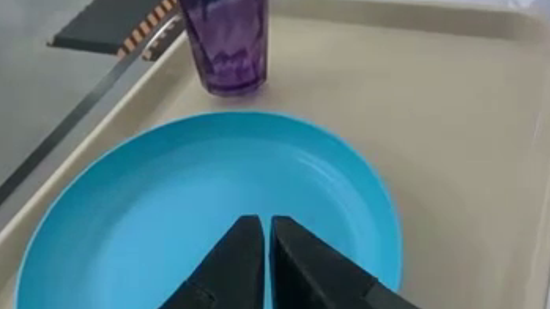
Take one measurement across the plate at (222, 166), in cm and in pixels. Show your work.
Physical size ≈ 25.5 cm
Edges: (27, 251), (385, 186)
Size in the image = √((385 − 27)² + (251 − 186)²) = 364 px
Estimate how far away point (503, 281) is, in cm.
30.4
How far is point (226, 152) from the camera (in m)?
0.429
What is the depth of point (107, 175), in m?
0.423
